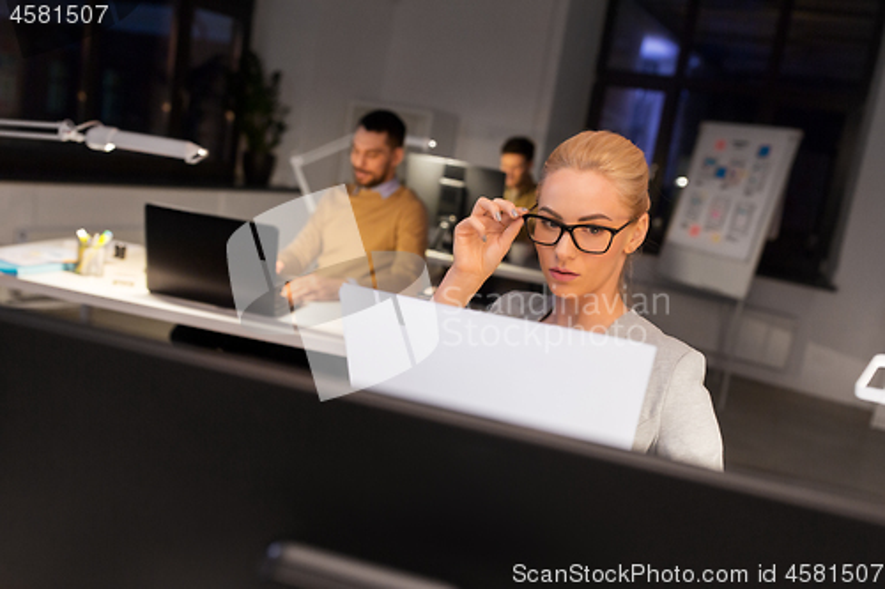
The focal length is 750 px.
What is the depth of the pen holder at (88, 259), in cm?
246.1
